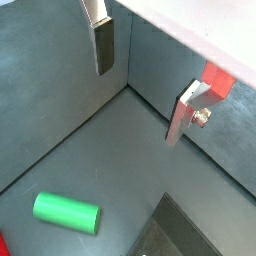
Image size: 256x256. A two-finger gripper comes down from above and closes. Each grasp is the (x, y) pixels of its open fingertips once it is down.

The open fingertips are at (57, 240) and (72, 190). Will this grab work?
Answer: Yes

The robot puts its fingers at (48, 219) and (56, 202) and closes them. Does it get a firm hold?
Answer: No

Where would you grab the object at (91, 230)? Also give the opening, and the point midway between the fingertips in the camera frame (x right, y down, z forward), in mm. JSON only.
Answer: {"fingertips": [[62, 238], [75, 193]], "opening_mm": 54, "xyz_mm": [-93, 107, 259]}

